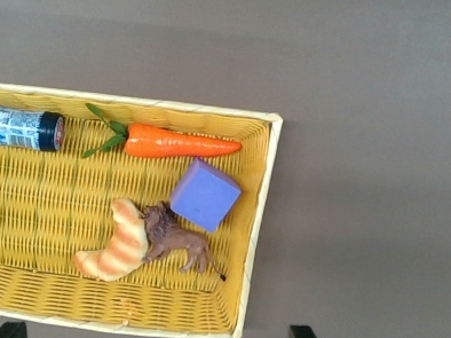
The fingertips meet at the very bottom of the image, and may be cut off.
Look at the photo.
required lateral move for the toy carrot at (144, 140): left
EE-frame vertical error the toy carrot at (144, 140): 5.6 cm up
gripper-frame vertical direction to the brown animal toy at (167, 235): down
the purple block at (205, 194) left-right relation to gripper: right
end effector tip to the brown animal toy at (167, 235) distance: 40.9 cm
